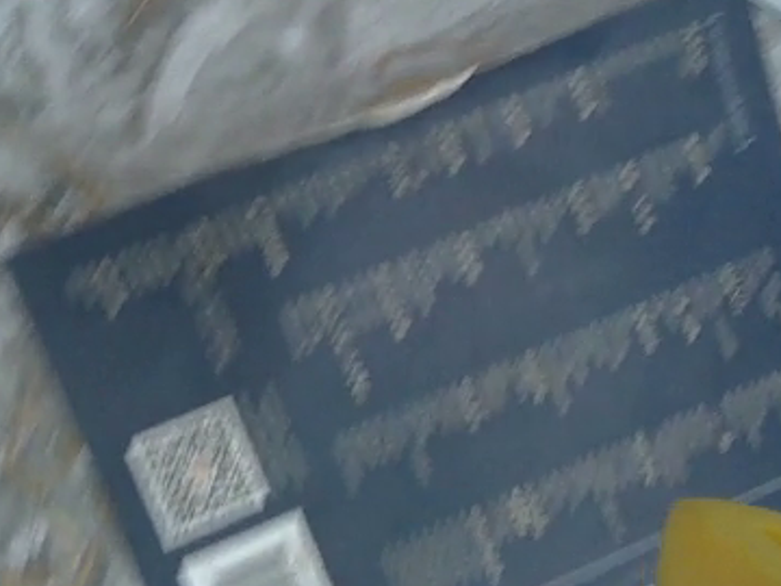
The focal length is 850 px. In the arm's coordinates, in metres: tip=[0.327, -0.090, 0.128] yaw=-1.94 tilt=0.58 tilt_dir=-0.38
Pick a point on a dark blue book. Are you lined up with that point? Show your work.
Dark blue book: pixel (471, 359)
Going straight down, the gripper lands at: (304, 443)
Error right in the picture: about 0.039 m
Error up in the picture: about 0.018 m
Picture right, in the arm's axes = (cos(yaw), sin(yaw)) = (cos(-1.94), sin(-1.94)) = (-0.361, -0.933)
Picture up, in the arm's axes = (-sin(yaw), cos(yaw)) = (0.933, -0.361)
Move = error right * picture right + error up * picture up = 0.039 * (-0.361, -0.933) + 0.018 * (0.933, -0.361) = (0.003, -0.043) m
Target = tip + move = (0.327, -0.090) + (0.003, -0.043) = (0.330, -0.133) m
Length of the move = sqrt(0.003^2 + (-0.043)^2) = 0.043 m
Lined up (within 0.02 m)? 0.043 >= 0.02, so no
